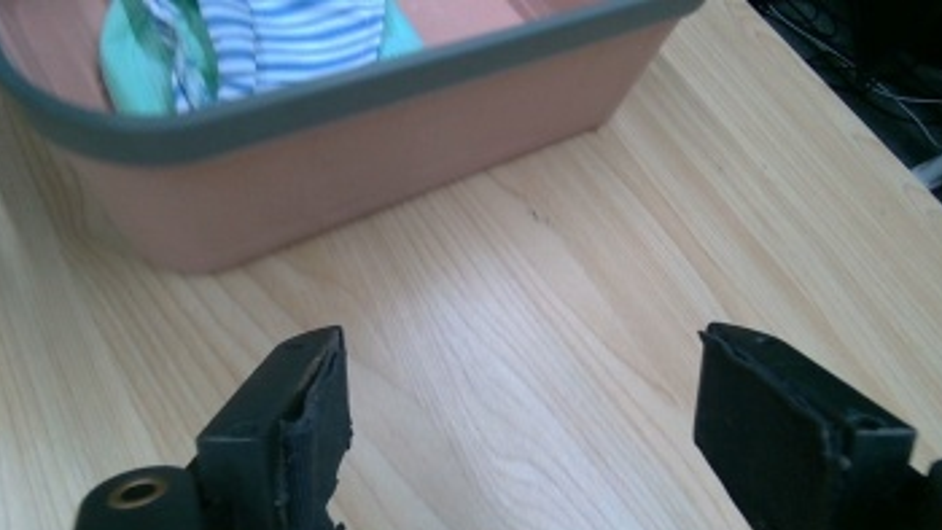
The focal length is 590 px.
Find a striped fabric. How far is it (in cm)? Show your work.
Pixel: (289, 41)
Endpoints: (216, 51), (378, 51)
Span in the image = 378 - 216 = 162 px
Real span: about 6.5 cm
Distance from the camera = focal length * real span / span in the image = 590 * 6.5 / 162 = 23.7 cm
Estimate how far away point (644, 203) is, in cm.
29.5
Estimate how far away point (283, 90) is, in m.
0.158
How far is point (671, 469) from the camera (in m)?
0.235
